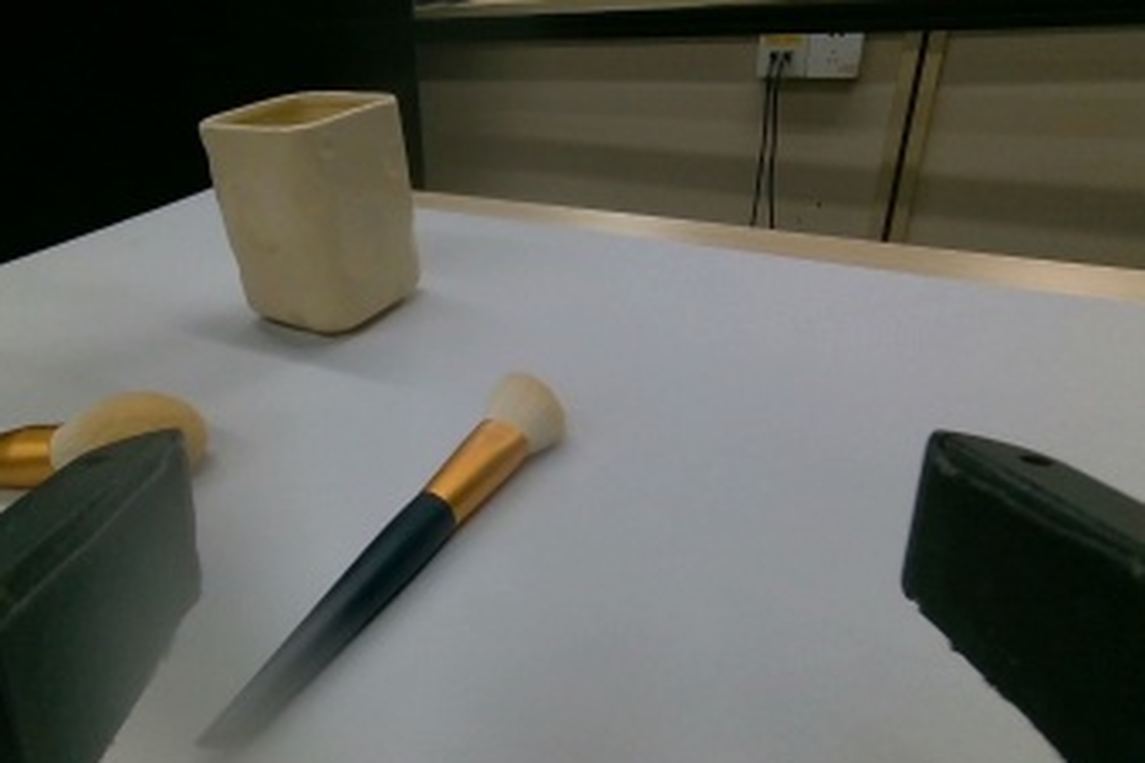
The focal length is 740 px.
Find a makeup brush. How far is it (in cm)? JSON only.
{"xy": [521, 430], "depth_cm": 27.4}
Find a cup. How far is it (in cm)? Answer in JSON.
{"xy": [305, 153], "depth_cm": 33.5}
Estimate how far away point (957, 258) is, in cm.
45.5
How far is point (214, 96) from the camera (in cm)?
104.5
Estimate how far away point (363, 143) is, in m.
0.357
